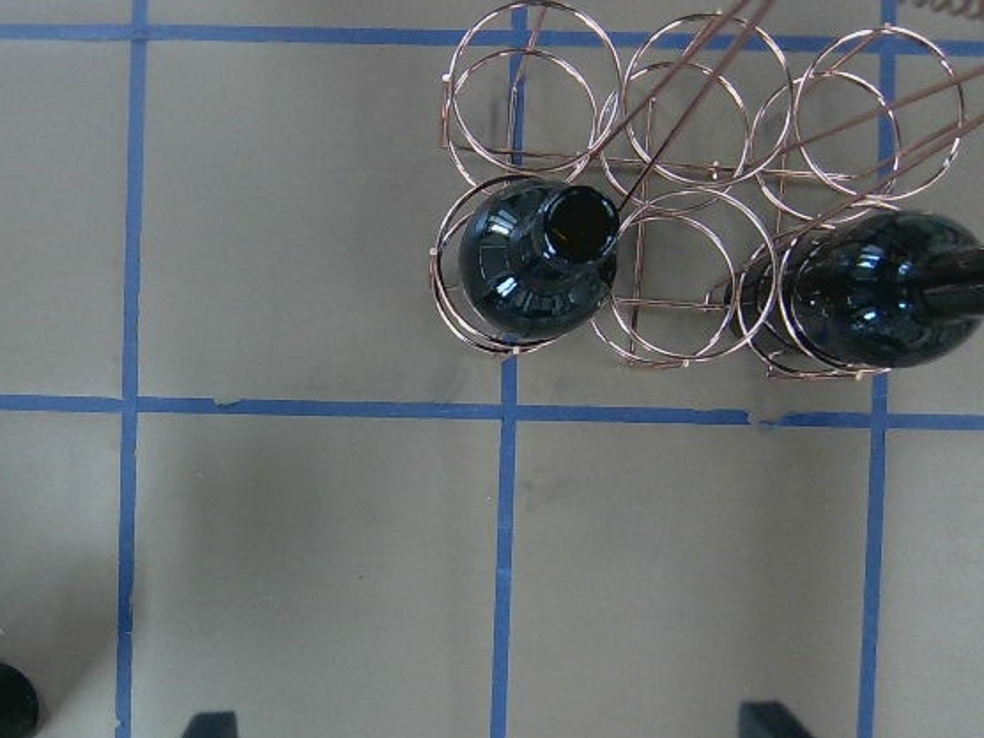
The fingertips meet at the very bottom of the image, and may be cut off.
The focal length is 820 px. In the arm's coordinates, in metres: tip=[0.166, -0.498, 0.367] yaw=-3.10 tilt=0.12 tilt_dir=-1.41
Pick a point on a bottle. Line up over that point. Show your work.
Bottle: pixel (561, 238)
Going straight down, the gripper lands at: (451, 531)
Offset right in the picture ~ 0.035 m
Offset up in the picture ~ 0.124 m
Picture right, in the arm's axes = (cos(yaw), sin(yaw)) = (cos(-3.10), sin(-3.10)) = (-0.999, -0.042)
Picture up, in the arm's axes = (-sin(yaw), cos(yaw)) = (0.042, -0.999)
Move = offset right * picture right + offset up * picture up = 0.035 * (-0.999, -0.042) + 0.124 * (0.042, -0.999) = (-0.030, -0.125) m
Target = tip + move = (0.166, -0.498) + (-0.030, -0.125) = (0.136, -0.623) m
Distance to move = sqrt((-0.030)**2 + (-0.125)**2) = 0.129 m
Lined up already (within 0.02 m)? 0.129 >= 0.02, so no
